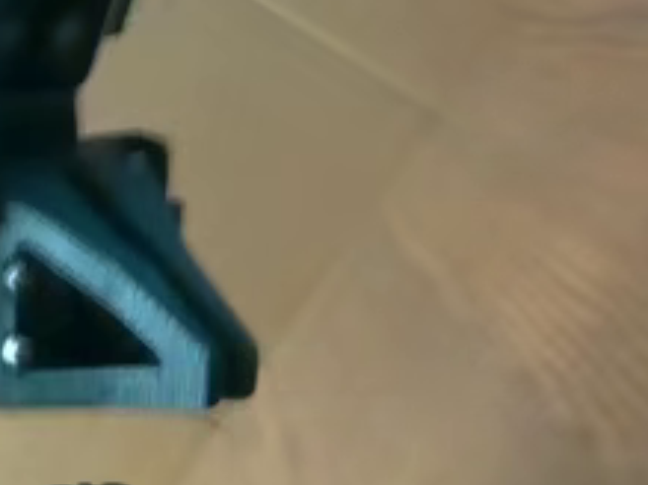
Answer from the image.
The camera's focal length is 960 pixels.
From the camera's point of view, which is nearer: point (448, 314) or point (241, 344)? Point (241, 344).
Depth check: is point (315, 87) in front of point (542, 211) from the camera's point of view? Nope.
What's the distance to point (125, 90) from the camera position? 88.3cm.
Tell me the distance from the viewpoint to point (196, 300). 22.1cm.
Find the distance between point (542, 25) and the camera. 84.5cm.
Now find how far point (542, 25) is from point (125, 90). 36.0cm.
Estimate the distance that separates point (542, 211) and point (196, 300). 49.4cm.
